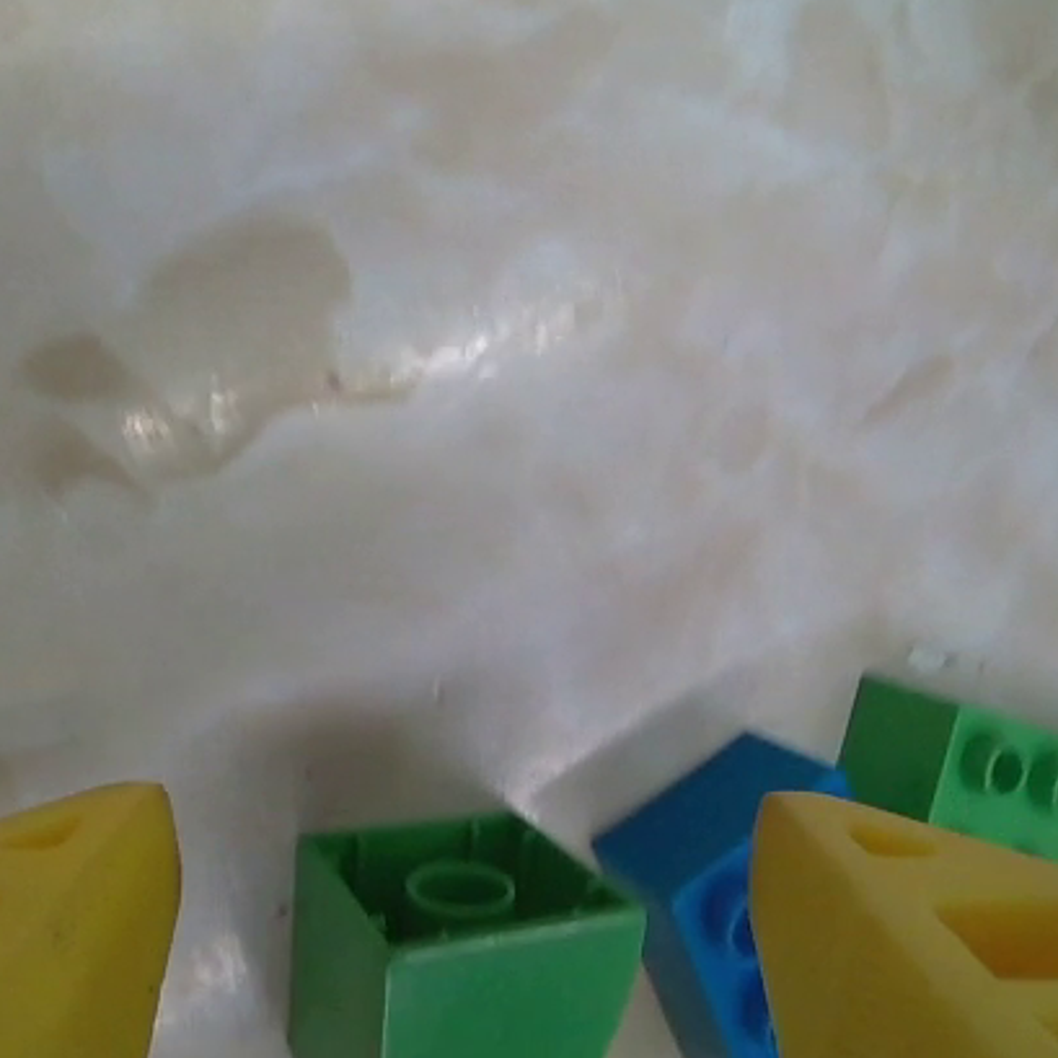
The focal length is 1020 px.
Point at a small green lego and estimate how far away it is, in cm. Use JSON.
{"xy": [464, 942], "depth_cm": 10.4}
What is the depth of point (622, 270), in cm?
14.4
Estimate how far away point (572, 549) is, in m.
0.143
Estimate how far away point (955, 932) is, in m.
0.069
